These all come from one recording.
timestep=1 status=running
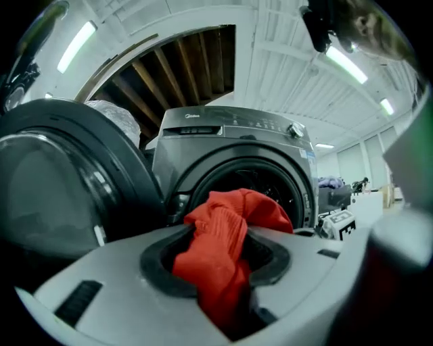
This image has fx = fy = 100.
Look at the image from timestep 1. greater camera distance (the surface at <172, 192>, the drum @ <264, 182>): The drum @ <264, 182>.
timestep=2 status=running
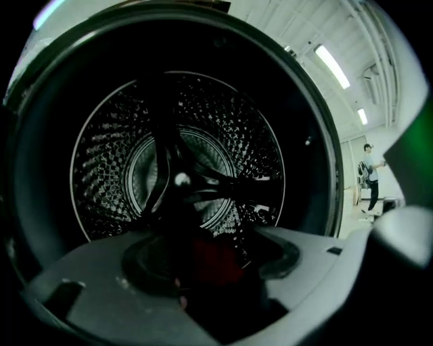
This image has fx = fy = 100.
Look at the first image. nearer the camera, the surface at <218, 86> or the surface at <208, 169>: The surface at <208, 169>.
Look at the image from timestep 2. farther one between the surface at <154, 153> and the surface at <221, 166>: The surface at <221, 166>.
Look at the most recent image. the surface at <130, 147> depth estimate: 34 cm.
